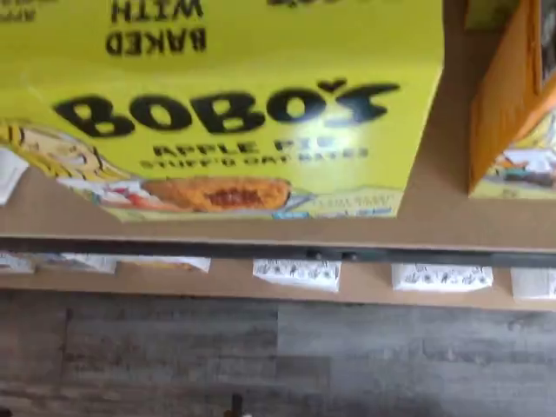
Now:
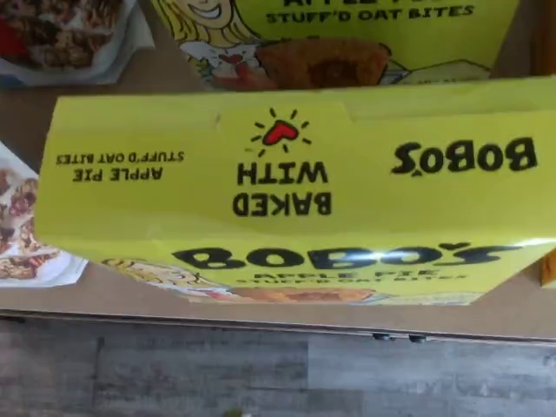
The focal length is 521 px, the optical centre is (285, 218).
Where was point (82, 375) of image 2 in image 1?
[50, 347]
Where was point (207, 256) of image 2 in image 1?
[89, 111]
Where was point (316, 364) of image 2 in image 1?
[285, 332]
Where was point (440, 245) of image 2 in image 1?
[318, 84]
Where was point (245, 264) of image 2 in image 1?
[134, 125]
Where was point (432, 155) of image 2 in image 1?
out of view
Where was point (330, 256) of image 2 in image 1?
[215, 108]
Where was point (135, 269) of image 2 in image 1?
[32, 148]
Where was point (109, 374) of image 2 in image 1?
[78, 345]
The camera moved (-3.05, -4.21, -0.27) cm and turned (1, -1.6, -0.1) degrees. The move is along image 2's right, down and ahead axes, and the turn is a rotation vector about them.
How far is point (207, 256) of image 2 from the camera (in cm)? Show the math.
Match in image 1: (89, 111)
Lens distortion: small
With the camera's turn undone = (89, 111) rotated by (-1, 1.6, 0.1) degrees = (106, 121)
Parallax in y = 121 - 256 = -135 px
Pixels from centre = 121 - 218 = -97 px
Depth = (focal length * move down - pixels from centre * move ahead) / parallax = (521 * (-4.21) - (-97) * (-0.27)) / (-135) = (-2193.41 - 26.19) / (-135) = -2219.6 / (-135) = 16.4 cm
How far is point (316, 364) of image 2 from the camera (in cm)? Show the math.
Match in image 1: (285, 332)
Lens distortion: small
With the camera's turn undone = (285, 332) rotated by (-1, 1.6, 0.1) degrees = (299, 342)
Parallax in y = 342 - 364 = -22 px
Pixels from centre = 342 - 218 = 124 px
Depth = (focal length * move down - pixels from centre * move ahead) / parallax = (521 * (-4.21) - 124 * (-0.27)) / (-22) = (-2193.41 - (-33.48)) / (-22) = -2159.93 / (-22) = 98.2 cm
